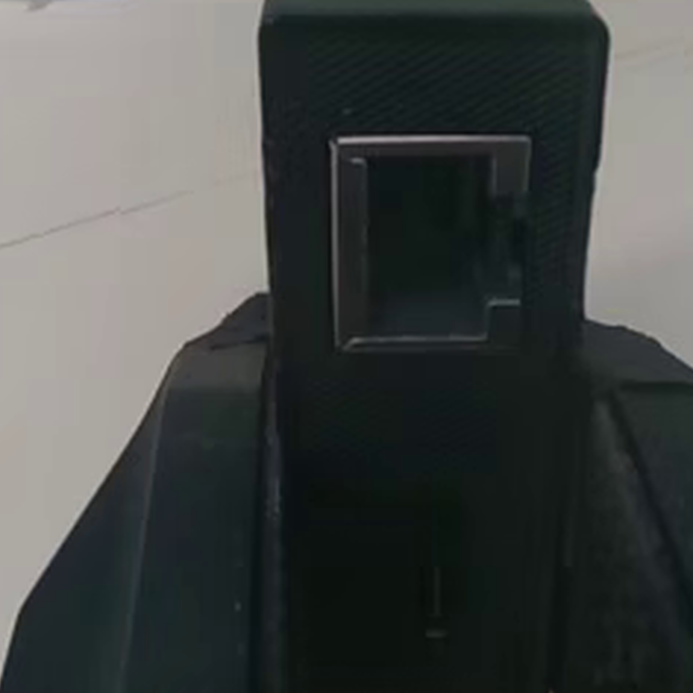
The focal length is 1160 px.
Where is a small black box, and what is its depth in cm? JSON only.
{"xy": [433, 386], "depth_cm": 7.6}
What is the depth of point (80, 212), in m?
0.210
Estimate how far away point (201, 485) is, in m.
0.069
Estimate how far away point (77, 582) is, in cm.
6.6
